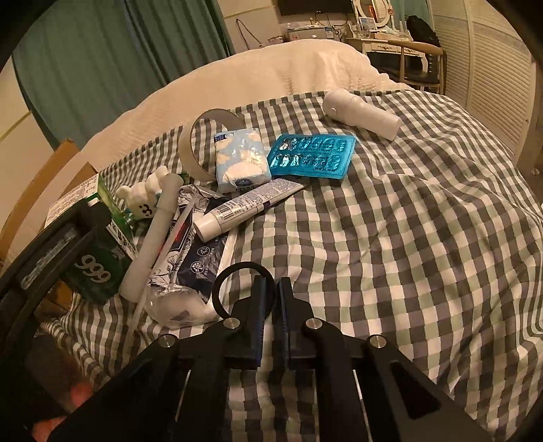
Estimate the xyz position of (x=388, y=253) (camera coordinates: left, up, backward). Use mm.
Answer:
(-80, -17, -127)

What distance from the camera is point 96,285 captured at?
13.8 centimetres

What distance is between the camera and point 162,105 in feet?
1.219

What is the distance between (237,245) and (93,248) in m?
0.121

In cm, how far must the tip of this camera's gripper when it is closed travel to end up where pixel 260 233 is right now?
4.7

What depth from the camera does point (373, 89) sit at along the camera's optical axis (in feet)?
0.840

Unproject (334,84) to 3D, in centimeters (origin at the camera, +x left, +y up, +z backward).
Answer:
(-11.1, 25.1, -29.3)

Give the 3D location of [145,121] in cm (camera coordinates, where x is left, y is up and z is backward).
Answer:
(29.1, 24.6, -37.1)

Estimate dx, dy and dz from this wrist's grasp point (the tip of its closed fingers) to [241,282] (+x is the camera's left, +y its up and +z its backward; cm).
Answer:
(2.2, -0.1, -1.1)

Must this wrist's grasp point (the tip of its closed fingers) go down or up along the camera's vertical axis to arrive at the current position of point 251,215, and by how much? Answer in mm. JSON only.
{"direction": "up", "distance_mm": 47}

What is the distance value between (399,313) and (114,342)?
234 millimetres

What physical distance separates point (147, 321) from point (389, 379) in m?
0.171

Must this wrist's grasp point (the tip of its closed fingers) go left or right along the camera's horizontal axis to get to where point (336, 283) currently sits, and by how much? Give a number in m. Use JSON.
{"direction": "right", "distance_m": 0.040}

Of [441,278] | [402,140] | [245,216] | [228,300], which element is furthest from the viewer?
[402,140]

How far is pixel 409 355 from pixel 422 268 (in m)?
0.055

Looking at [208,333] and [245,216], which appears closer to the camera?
[208,333]

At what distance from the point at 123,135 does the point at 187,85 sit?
0.200 m

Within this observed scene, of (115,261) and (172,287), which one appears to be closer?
(172,287)

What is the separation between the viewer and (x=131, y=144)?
35.8cm

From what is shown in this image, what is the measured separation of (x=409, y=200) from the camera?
0.135m

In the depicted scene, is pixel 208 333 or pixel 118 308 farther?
pixel 118 308

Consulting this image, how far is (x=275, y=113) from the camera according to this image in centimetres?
26.6

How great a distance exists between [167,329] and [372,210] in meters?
0.180

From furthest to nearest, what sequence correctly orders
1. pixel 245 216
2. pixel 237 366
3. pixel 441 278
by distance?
pixel 245 216 > pixel 441 278 > pixel 237 366

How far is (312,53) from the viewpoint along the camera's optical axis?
35.6 centimetres

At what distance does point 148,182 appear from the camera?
0.180m

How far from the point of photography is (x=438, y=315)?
0.279ft
